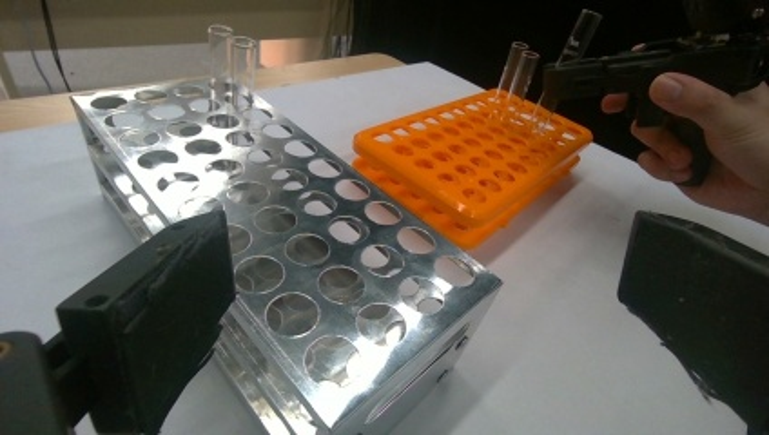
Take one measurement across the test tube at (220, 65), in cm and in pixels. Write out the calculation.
Real size ≈ 4.6 cm
Opposite edges: (220, 26), (220, 100)
Size in pixels = 100 − 26 = 74 px
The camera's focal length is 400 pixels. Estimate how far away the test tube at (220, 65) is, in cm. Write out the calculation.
Depth = focal length × real size / size in pixels = 400 × 4.6 / 74 = 24.9 cm
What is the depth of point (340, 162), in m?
0.230
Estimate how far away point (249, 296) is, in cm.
14.5
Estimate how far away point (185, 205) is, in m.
0.176
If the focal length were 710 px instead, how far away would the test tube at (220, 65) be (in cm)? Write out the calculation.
Depth = focal length × real size / size in pixels = 710 × 4.6 / 74 = 44.1 cm
